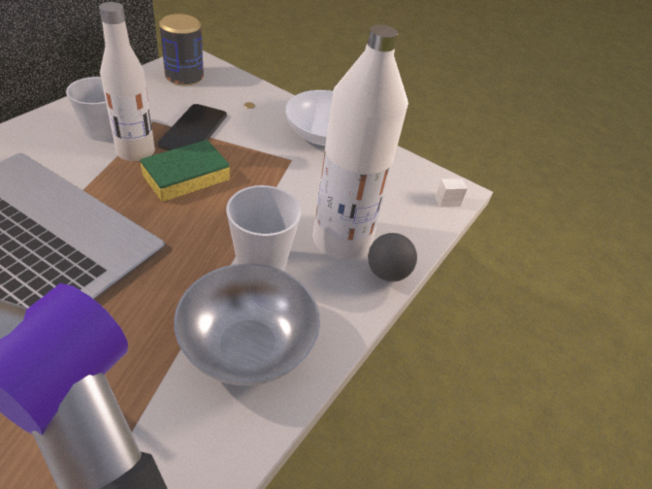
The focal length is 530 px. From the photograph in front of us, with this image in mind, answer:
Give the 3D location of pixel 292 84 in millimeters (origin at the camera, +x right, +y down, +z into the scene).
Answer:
(-149, -713, 2346)

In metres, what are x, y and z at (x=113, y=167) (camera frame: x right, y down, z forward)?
(-0.334, -0.121, 0.824)

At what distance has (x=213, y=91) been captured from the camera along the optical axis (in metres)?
1.013

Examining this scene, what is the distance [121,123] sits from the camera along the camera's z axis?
0.790 m

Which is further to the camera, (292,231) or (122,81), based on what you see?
(122,81)

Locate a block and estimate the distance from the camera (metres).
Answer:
(451, 192), 0.831 metres

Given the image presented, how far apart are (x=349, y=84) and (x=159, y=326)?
1.181ft

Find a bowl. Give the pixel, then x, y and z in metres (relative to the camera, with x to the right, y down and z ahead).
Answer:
(246, 324), at (-0.097, 0.098, 0.644)

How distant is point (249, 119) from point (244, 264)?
0.407 meters

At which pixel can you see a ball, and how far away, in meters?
(392, 257), 0.679 meters

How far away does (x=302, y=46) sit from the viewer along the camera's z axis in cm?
262.2

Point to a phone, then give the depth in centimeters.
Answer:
[192, 127], 90.9 centimeters

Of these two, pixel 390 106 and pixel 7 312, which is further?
pixel 390 106

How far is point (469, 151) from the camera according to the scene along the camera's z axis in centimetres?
214.1

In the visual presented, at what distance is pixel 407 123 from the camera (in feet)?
7.329

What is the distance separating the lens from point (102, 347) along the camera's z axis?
27.6 cm

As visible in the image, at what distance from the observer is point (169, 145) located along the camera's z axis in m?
0.867

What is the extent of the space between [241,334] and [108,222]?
258mm

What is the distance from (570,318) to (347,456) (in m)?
0.825

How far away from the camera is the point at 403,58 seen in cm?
265.8

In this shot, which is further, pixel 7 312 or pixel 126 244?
pixel 126 244
